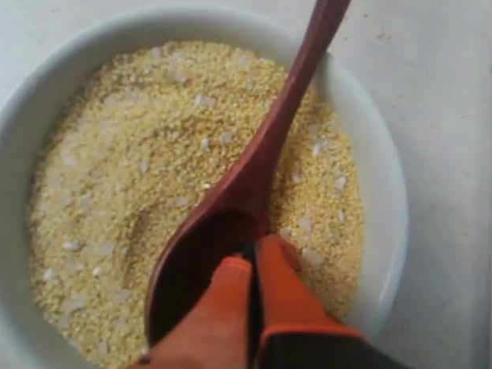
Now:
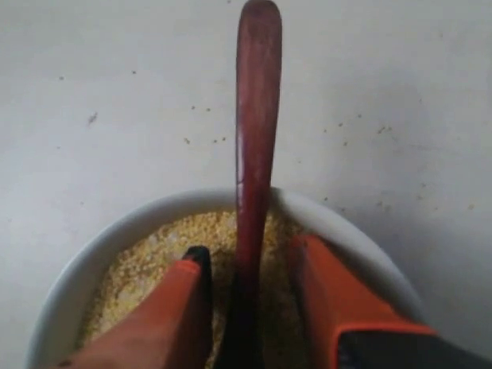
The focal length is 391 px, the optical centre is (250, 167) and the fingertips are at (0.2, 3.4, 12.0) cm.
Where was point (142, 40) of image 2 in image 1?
out of view
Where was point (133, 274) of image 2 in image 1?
[126, 83]
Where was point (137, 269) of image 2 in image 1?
[132, 80]
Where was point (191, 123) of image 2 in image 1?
out of view
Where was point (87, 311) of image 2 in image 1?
[65, 105]
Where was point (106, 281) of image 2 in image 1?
[94, 81]
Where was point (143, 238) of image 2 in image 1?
[145, 48]
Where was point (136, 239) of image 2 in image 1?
[137, 46]
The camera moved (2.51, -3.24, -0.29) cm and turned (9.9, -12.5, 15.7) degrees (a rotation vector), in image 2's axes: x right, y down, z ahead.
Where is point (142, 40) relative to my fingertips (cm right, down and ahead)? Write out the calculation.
In image 1: out of view, so can't triangulate
Depth by eye: about 20.4 cm
Right of the camera = (x - centre x) * depth / focal length = (142 - 250) * 20.4 / 391 = -5.6 cm
Down from the camera = (y - centre y) * depth / focal length = (40 - 167) * 20.4 / 391 = -6.6 cm
From the fingertips = (right, down, depth) - fingertips = (-5.6, -6.6, 20.4) - (0.2, 3.4, 12.0) = (-5.8, -10.0, 8.4) cm
If I closed now, would that point be between the fingertips? no
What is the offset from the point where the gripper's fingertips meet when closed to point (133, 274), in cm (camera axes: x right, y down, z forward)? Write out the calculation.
In image 1: (126, 83)
Lens distortion: small
Without the rotation = (126, 83) rotated by (-9.9, 12.5, -15.7) degrees = (208, 176)
Shift in y = 176 - 274 = -98 px
Pixels from centre = 176 - 167 = 9 px
Depth = (focal length * move down - pixels from centre * move ahead) / shift = (391 * (-3.24) - 9 * (-0.29)) / (-98) = (-1266.84 - (-2.61)) / (-98) = -1264.23 / (-98) = 12.9 cm
Right of the camera = (x - centre x) * depth / focal length = (133 - 250) * 12.9 / 391 = -3.9 cm
Down from the camera = (y - centre y) * depth / focal length = (274 - 167) * 12.9 / 391 = 3.5 cm
From the fingertips = (right, down, depth) - fingertips = (-3.9, 3.5, 12.9) - (0.2, 3.4, 12.0) = (-4.1, 0.1, 0.9) cm
If I closed now, would that point be between the fingertips? maybe
